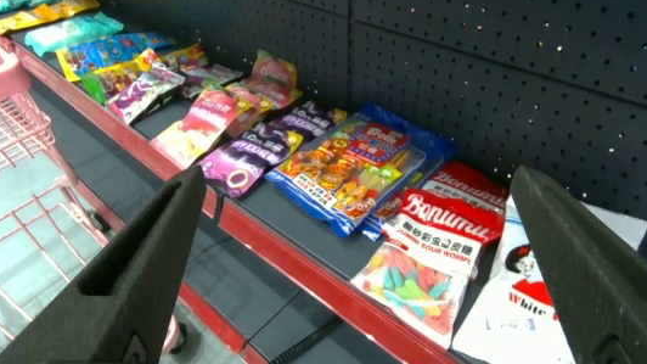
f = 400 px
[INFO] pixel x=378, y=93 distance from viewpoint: 26.7 inches
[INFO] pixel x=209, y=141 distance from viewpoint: 25.9 inches
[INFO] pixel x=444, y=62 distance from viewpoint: 22.3 inches
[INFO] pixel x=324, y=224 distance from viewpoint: 20.8 inches
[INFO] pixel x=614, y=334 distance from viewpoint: 3.1 inches
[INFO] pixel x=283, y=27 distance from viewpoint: 29.4 inches
